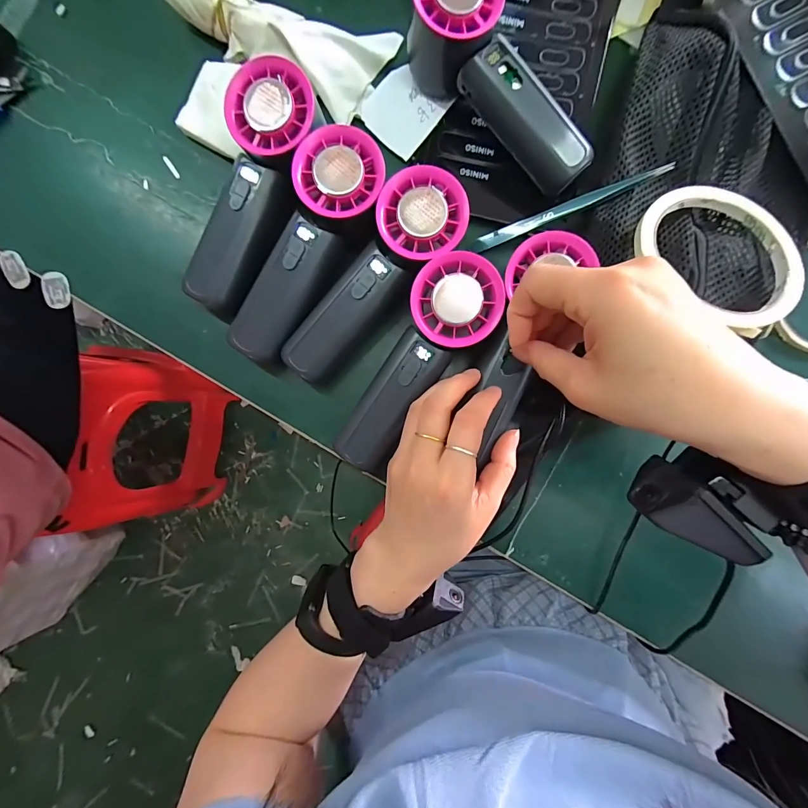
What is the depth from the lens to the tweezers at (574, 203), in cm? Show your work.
Opposite edges: (471, 248), (676, 163)
True size parallel to the image plane ~ 15.5 cm
Apparent size = sqrt((676 - 471)**2 + (248 - 163)**2) = 222 px
Focal length ~ 360 px
Distance = focal length * true size / apparent size = 360 * 15.5 / 222 = 25.1 cm
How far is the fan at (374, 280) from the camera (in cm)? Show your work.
Opposite edges: (454, 177), (283, 361)
True size parallel to the image plane ~ 17.3 cm
Apparent size = sqrt((454 - 283)**2 + (361 - 177)**2) = 251 px
Distance = focal length * true size / apparent size = 360 * 17.3 / 251 = 24.8 cm
